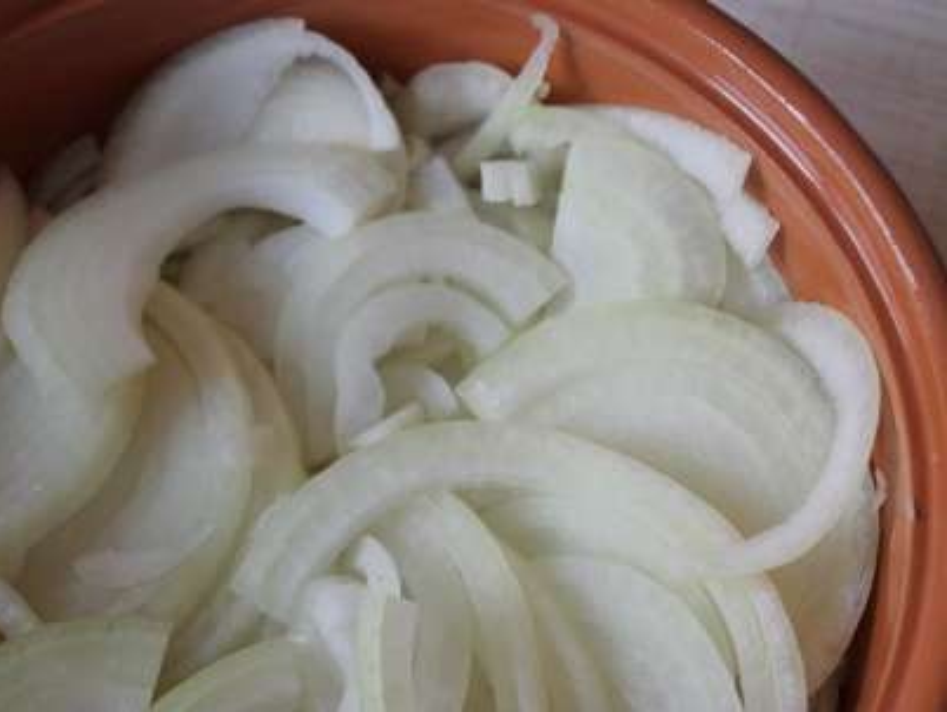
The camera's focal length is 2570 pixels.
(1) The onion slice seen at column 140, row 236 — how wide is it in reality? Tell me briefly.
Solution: Edge to edge, the onion slice seen at column 140, row 236 spans 0.9 inches.
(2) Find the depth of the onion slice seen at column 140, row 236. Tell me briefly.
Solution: The onion slice seen at column 140, row 236 is at a depth of 13.1 inches.
